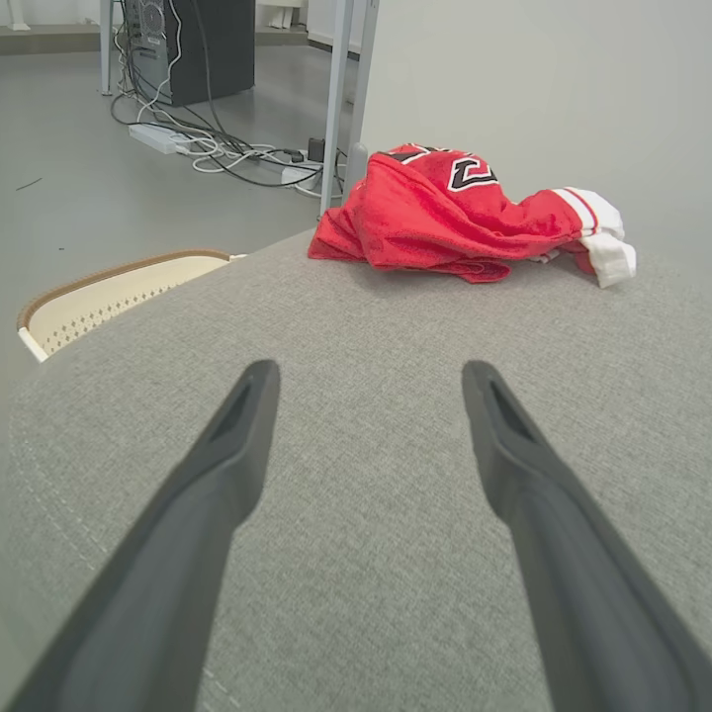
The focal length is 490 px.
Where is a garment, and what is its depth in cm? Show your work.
Position in the image: (429, 216)
Edges: (347, 199), (623, 239)
Size in the image = sqrt((623 - 347)**2 + (239 - 199)**2) = 279 px
True size ~ 19.9 cm
Distance = focal length * true size / size in the image = 490 * 19.9 / 279 = 34.9 cm
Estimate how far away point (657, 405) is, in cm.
25.3
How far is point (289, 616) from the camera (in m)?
0.164
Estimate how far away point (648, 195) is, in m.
0.692
